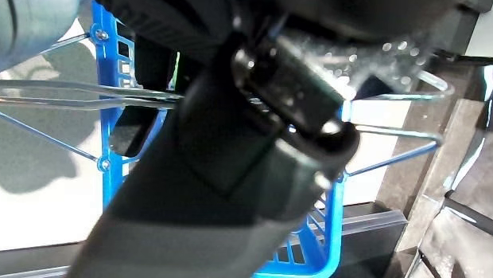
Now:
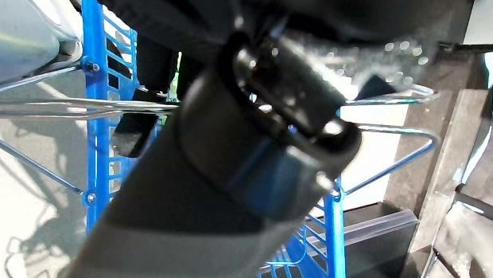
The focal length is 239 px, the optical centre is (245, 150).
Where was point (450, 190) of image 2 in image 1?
[439, 195]
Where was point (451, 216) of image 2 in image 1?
[438, 220]
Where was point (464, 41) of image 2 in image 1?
[466, 53]
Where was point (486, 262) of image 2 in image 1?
[468, 266]
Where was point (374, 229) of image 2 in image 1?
[364, 225]
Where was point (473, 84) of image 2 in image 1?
[471, 95]
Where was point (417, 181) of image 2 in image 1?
[409, 183]
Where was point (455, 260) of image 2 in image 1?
[438, 262]
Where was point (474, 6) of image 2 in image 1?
[478, 20]
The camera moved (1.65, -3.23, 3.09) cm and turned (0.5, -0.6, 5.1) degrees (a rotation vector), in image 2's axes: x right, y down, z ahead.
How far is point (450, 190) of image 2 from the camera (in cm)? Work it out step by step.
In image 1: (439, 195)
Lens distortion: small
Without the rotation = (439, 195) rotated by (-0.5, 0.6, -5.1) degrees = (447, 180)
Shift in y = 180 − 190 = -10 px
Pixels from centre = 180 − 150 = 30 px
Depth = (focal length × move down − pixels from centre × move ahead) ÷ shift = (239 × (-3.23) − 30 × 3.09) ÷ (-10) = (-771.97 − 92.7) ÷ (-10) = -864.67 ÷ (-10) = 86.5 cm
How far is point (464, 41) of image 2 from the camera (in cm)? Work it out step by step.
In image 1: (466, 53)
Lens distortion: small
Without the rotation = (466, 53) rotated by (-0.5, 0.6, -5.1) degrees = (460, 35)
Shift in y = 35 − 41 = -6 px, too small to triangulate
Estimated depth ≈ 62.6 cm
